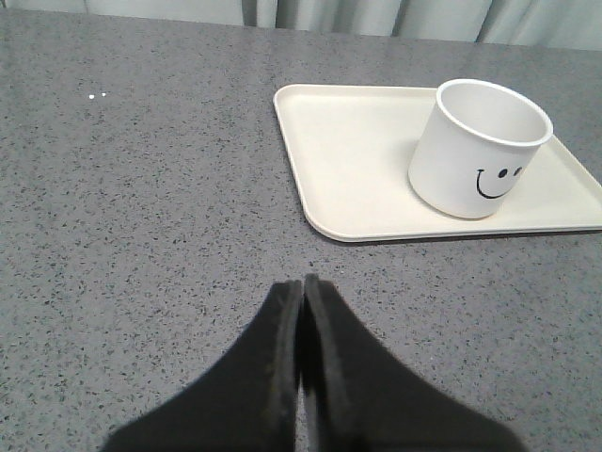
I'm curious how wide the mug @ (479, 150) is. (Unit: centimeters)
About 8.1 centimeters, judging by the image.
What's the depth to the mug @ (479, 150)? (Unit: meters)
It's about 0.344 meters away.
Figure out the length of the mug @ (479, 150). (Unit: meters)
About 0.116 meters, I think.
